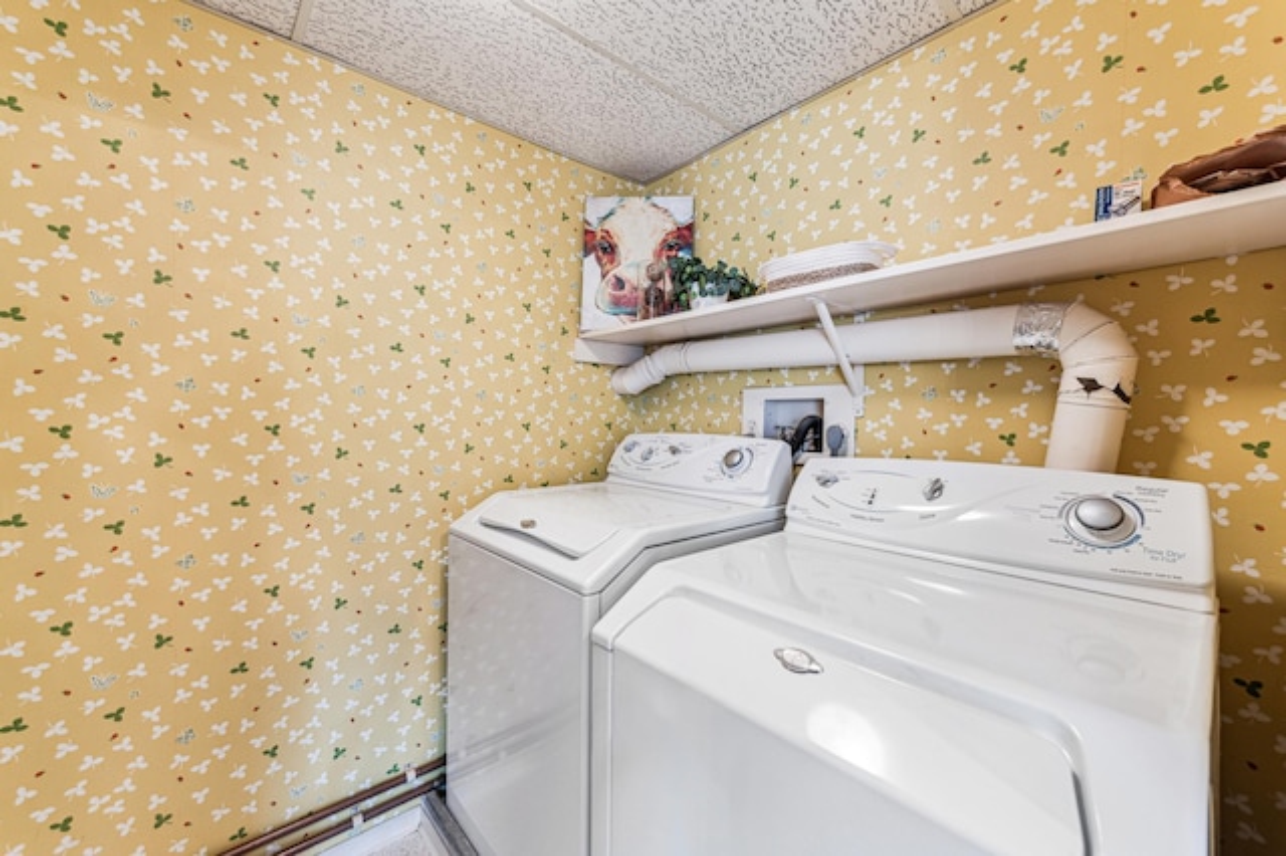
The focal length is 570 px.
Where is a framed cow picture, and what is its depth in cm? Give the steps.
Pixel: (631, 258)
Edge pixels: (597, 328), (658, 197)
Span in the image = sqrt((658 - 597)^2 + (328 - 197)^2) = 145 px
Real span ≈ 37.1 cm
Depth = focal length * real span / span in the image = 570 * 37.1 / 145 = 145.8 cm
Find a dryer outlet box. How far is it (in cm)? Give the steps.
Pixel: (796, 408)
Edge pixels: (742, 410), (854, 420)
Span in the image = sqrt((854 - 742)^2 + (420 - 410)^2) = 112 px
Real span ≈ 24.3 cm
Depth = focal length * real span / span in the image = 570 * 24.3 / 112 = 123.7 cm
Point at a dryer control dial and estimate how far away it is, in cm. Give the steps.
Pixel: (1100, 521)
Edge pixels: (1063, 513), (1138, 527)
Span in the image = sqrt((1138 - 1063)^2 + (527 - 513)^2) = 76 px
Real span ≈ 9.5 cm
Depth = focal length * real span / span in the image = 570 * 9.5 / 76 = 71.2 cm
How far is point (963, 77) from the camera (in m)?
1.000
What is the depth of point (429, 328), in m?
1.255
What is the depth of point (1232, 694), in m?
0.769
